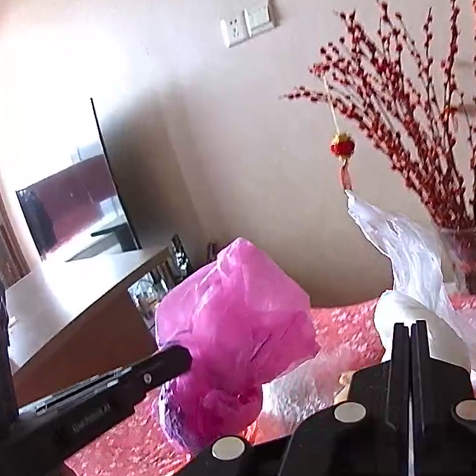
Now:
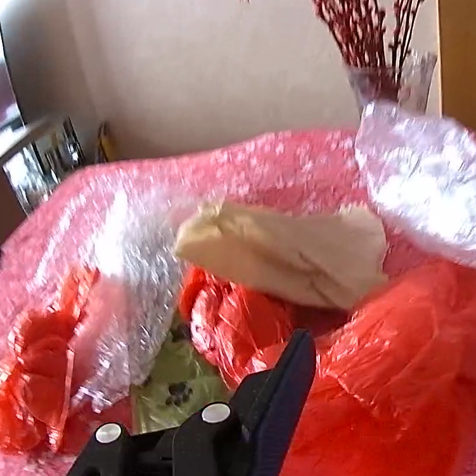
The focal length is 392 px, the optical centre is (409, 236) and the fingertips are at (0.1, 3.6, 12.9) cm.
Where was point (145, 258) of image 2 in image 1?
[296, 404]
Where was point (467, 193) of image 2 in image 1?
out of view
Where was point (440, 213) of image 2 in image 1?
out of view
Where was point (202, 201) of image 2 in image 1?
[332, 360]
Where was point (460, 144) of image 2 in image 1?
out of view
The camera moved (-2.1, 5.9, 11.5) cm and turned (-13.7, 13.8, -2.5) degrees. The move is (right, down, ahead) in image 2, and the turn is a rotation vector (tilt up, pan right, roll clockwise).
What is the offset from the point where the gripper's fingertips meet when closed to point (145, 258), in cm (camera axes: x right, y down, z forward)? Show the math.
Same point in image 1: (296, 404)
Lens distortion: too large to triangulate
Depth by eye: about 21.9 cm
Right of the camera: about -17.7 cm
Down from the camera: about 1.5 cm
Offset = (right, down, depth) - fingertips = (-17.7, 1.5, 21.9) - (0.1, 3.6, 12.9) = (-17.8, -2.1, 9.0) cm
Between the fingers? no
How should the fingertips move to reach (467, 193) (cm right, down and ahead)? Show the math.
Same point in image 1: out of view, so can't triangulate
Depth by eye: about 18.1 cm
Right of the camera = (x - centre x) * depth / focal length = (467 - 409) * 18.1 / 392 = 2.7 cm
Down from the camera = (y - centre y) * depth / focal length = (193 - 236) * 18.1 / 392 = -2.0 cm
Offset = (right, down, depth) - fingertips = (2.7, -2.0, 18.1) - (0.1, 3.6, 12.9) = (2.6, -5.6, 5.2) cm
Between the fingers? no
